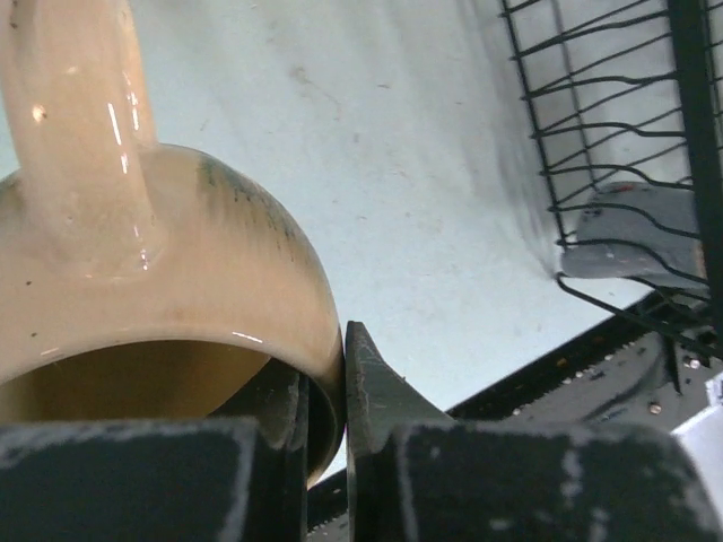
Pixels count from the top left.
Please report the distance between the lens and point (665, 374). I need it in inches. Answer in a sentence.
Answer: From the viewpoint of this photo, point (665, 374) is 18.2 in away.
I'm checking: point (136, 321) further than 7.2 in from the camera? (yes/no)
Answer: no
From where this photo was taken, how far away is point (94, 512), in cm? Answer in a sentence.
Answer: Seen from the camera, point (94, 512) lies at a depth of 3.0 cm.
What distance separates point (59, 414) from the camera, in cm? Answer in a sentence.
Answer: Point (59, 414) has a depth from the camera of 13.2 cm.
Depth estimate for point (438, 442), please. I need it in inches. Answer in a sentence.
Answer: In this image, the depth of point (438, 442) is roughly 1.3 in.
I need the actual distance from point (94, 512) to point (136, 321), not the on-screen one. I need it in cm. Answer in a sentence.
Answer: distance from point (94, 512) to point (136, 321) is roughly 5.6 cm
